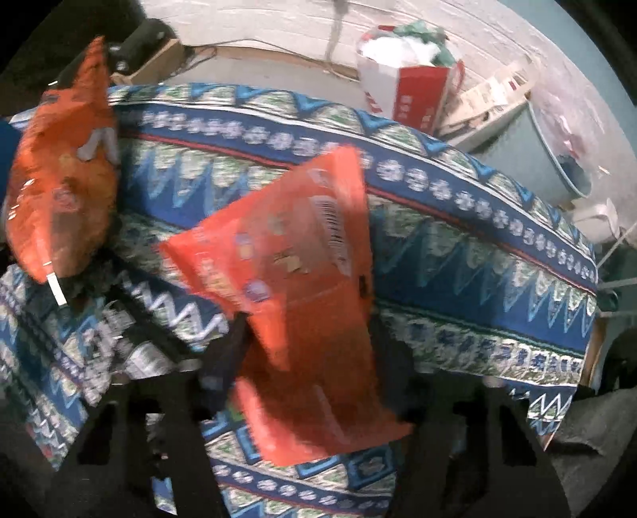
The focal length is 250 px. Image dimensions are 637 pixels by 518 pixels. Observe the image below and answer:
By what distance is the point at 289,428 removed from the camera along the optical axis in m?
0.087

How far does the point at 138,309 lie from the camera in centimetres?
12.1

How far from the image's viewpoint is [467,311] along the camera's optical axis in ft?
0.380

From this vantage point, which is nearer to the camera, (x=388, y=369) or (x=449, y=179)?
(x=388, y=369)

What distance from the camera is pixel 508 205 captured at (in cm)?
10.4

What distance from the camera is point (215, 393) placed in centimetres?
6.7

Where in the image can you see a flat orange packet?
[302, 287]

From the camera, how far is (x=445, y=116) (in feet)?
1.438

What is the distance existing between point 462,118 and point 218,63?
0.742 m

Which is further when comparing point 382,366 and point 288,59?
point 288,59

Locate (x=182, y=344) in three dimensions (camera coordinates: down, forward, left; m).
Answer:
(0.050, 0.123, 0.073)

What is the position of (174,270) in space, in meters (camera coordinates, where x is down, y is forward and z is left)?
(0.007, 0.126, 0.077)

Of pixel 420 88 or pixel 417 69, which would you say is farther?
pixel 420 88

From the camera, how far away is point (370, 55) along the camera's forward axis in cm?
30.3

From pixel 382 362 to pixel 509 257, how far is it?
0.339ft

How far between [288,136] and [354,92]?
0.605 m

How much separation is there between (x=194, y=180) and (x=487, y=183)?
0.541ft

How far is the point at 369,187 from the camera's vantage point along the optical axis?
11.1 centimetres
